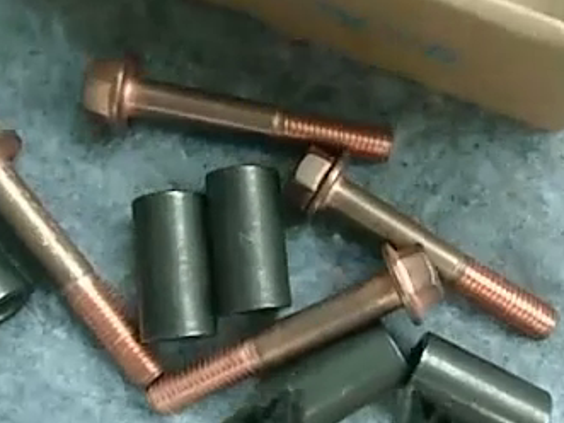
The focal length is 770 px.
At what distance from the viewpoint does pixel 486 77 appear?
0.176m

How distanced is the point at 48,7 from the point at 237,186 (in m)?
0.070

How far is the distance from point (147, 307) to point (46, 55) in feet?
0.233

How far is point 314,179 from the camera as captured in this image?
0.185m

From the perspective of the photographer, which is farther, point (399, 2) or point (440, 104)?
point (440, 104)

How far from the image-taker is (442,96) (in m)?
0.198

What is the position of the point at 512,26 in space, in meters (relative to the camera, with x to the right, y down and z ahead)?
(0.044, -0.035, 0.146)

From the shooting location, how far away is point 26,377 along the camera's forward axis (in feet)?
0.634

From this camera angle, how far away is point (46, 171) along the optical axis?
0.201 m

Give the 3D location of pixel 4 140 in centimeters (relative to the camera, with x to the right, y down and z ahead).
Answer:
(-6.5, -1.6, 19.2)

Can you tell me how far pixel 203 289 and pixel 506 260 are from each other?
0.250 ft

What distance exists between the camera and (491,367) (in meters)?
0.178

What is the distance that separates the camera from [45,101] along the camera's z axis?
0.668 feet

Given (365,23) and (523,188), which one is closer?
(365,23)

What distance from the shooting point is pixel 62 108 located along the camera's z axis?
0.667ft

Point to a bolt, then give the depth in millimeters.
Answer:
(43, 241), 189 millimeters

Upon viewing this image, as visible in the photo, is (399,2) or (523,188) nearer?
(399,2)

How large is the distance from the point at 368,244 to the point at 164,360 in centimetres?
5.8
